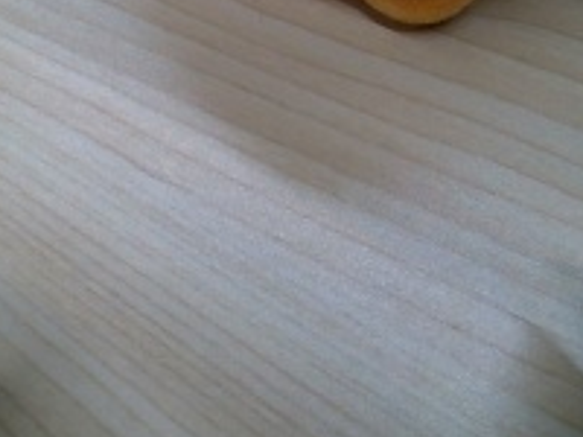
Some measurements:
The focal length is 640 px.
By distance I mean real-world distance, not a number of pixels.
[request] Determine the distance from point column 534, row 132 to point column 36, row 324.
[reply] approximately 97 mm
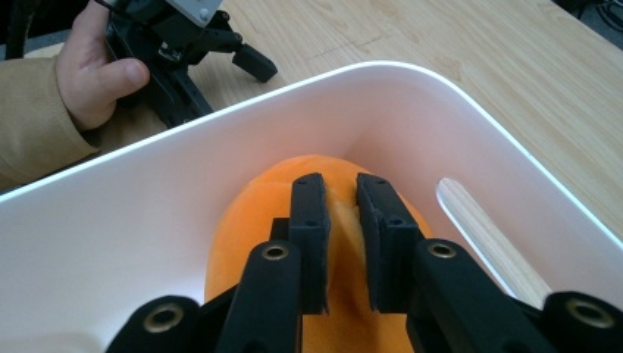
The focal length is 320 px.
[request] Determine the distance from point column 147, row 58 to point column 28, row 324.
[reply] approximately 172 mm
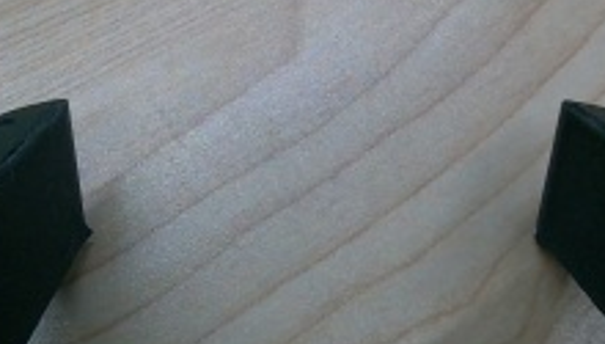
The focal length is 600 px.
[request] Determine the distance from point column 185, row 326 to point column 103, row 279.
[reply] approximately 16 mm
